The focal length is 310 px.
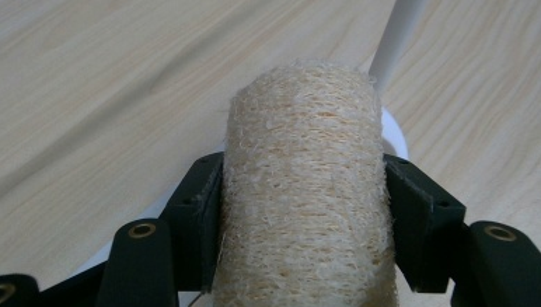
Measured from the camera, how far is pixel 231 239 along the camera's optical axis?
64mm

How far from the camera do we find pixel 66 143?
0.144 m

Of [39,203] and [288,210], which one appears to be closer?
[288,210]

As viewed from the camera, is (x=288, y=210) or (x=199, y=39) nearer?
(x=288, y=210)

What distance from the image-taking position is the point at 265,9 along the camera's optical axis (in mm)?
179

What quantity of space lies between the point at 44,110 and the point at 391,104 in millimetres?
173

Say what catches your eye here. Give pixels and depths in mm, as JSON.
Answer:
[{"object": "loofah roll", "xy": [306, 199], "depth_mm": 60}, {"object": "stand", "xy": [400, 31], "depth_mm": 86}]

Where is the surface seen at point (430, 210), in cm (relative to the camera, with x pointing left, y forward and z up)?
(-3.5, 6.6, -1.3)

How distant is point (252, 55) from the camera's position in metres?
0.164

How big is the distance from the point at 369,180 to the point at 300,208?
0.71 inches

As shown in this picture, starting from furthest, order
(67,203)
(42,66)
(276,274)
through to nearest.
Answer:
(42,66) > (67,203) > (276,274)

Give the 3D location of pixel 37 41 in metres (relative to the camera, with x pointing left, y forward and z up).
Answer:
(0.131, 0.171, 0.063)

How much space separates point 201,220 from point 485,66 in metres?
0.169

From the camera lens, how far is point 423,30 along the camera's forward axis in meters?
0.170

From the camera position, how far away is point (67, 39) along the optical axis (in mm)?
171

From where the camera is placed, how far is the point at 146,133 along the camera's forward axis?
0.477 ft

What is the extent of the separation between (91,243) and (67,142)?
52 millimetres

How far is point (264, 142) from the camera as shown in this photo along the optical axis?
0.068m
